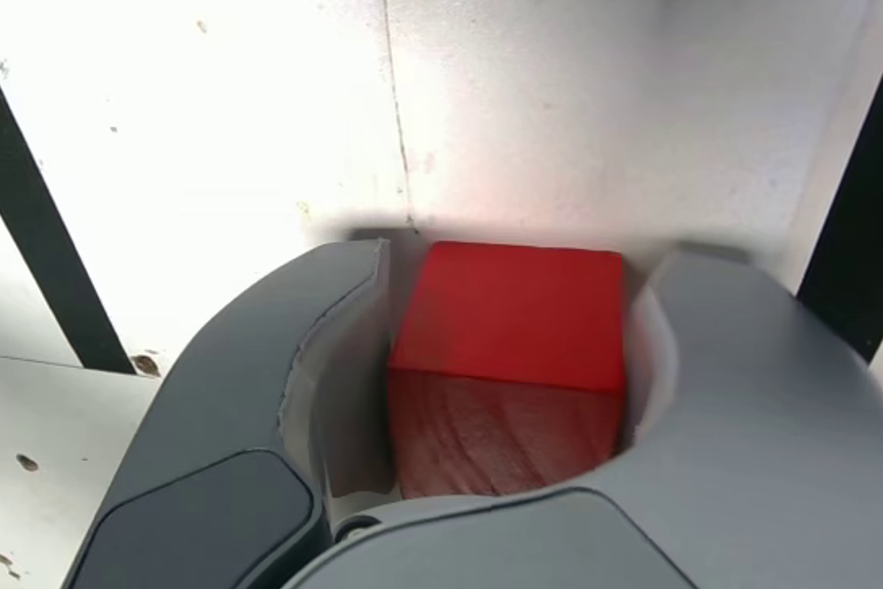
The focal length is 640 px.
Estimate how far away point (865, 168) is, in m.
0.107
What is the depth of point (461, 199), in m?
0.130
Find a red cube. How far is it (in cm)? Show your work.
Position in the image: (504, 370)
Edge pixels: (389, 370), (623, 366)
Span in the image = sqrt((623 - 389)**2 + (370 - 366)**2) = 234 px
Actual span ~ 3.9 cm
Distance = focal length * actual span / span in the image = 640 * 3.9 / 234 = 10.7 cm
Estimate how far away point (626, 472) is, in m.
0.063
